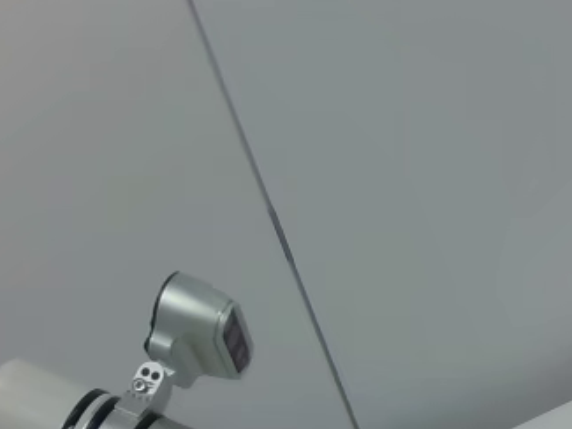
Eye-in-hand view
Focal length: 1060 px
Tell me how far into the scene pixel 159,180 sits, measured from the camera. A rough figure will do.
Approximately 81cm.

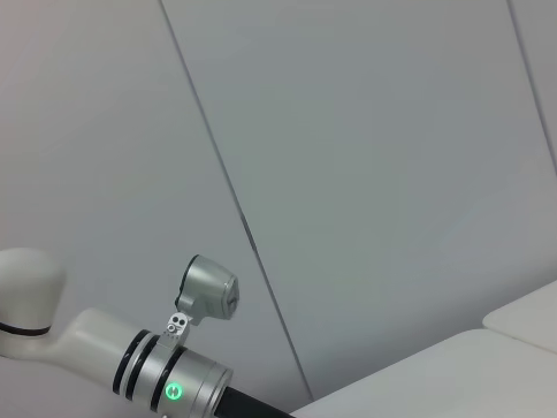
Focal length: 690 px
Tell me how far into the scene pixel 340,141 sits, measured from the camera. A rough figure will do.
Approximately 84cm.

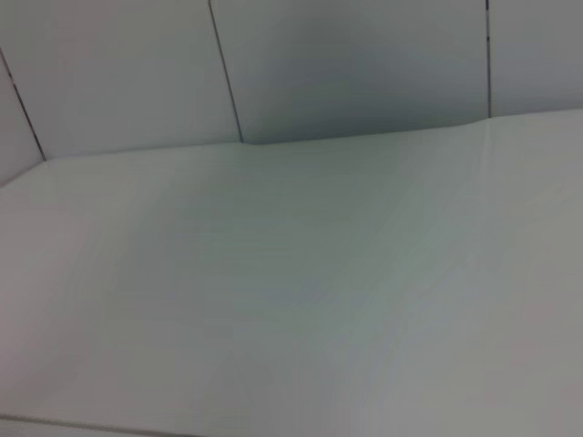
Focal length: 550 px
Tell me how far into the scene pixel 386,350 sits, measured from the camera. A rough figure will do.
Approximately 41cm.

